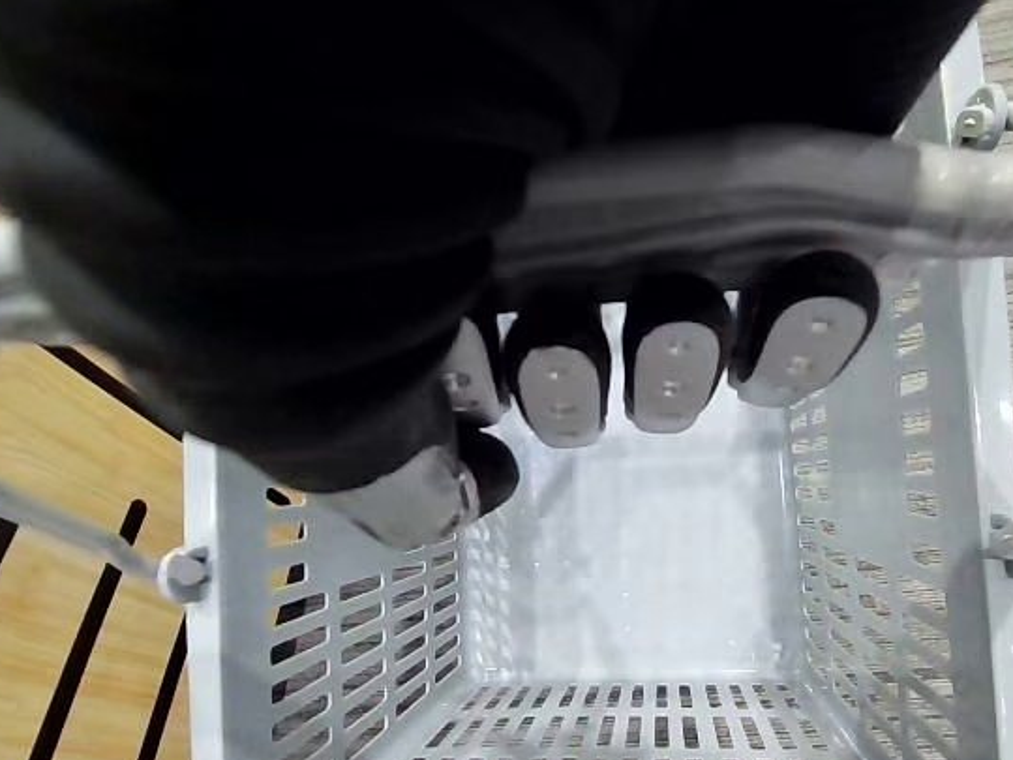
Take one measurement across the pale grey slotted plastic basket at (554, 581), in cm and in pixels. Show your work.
True size ≈ 23.7 cm
Opposite edges: (208, 592), (999, 568)
Apparent size = √((999 - 208)² + (592 - 568)²) = 791 px
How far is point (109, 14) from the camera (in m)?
0.04
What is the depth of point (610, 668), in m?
0.37
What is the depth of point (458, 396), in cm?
9.4
